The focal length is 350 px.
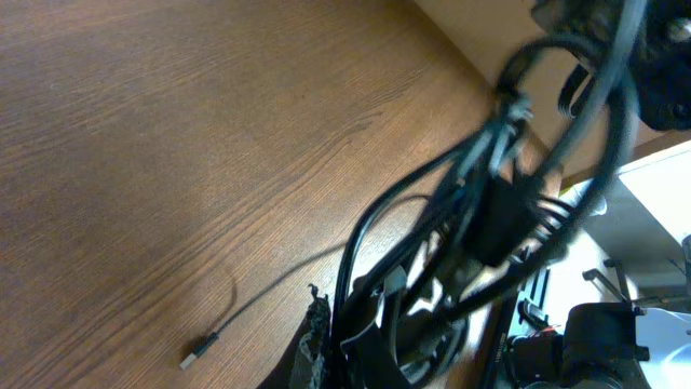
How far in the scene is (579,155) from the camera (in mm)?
766

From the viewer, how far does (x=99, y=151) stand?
1.044 feet

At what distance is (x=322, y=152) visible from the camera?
451 mm

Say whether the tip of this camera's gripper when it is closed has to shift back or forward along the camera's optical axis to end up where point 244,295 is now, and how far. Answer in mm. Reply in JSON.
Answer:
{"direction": "forward", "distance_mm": 234}

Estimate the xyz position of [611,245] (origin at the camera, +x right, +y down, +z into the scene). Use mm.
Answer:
(1872, 357, 2448)

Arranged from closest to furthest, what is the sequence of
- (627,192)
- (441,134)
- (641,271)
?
1. (441,134)
2. (627,192)
3. (641,271)

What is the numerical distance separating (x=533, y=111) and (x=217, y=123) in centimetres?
67.7

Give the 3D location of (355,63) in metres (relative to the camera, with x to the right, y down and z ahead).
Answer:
(0.015, -0.215, 0.570)

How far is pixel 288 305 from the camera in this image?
34.8 cm

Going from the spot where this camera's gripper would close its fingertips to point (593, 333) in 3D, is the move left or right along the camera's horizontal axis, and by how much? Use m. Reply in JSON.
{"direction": "right", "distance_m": 0.247}

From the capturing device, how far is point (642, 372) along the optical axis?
12.10 inches

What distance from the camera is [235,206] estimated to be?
0.362 metres

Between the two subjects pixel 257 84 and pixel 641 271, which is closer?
pixel 257 84

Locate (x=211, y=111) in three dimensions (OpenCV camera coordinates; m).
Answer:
(-0.153, -0.094, 0.395)

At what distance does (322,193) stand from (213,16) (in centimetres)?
27.6

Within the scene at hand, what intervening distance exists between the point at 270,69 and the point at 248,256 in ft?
0.849

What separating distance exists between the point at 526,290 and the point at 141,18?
2.037 ft

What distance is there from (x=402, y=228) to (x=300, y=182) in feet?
0.494

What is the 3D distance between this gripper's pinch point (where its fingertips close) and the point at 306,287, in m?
0.278

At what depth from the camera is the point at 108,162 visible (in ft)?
1.044

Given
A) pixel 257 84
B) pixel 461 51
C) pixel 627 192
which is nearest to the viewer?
pixel 257 84

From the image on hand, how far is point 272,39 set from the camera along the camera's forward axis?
0.494 m

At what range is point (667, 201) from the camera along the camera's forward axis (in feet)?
6.761

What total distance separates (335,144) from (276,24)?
0.683ft

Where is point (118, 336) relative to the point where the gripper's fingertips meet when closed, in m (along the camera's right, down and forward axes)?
(-0.175, 0.076, 0.173)

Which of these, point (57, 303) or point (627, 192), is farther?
point (627, 192)

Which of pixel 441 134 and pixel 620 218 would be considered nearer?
pixel 441 134
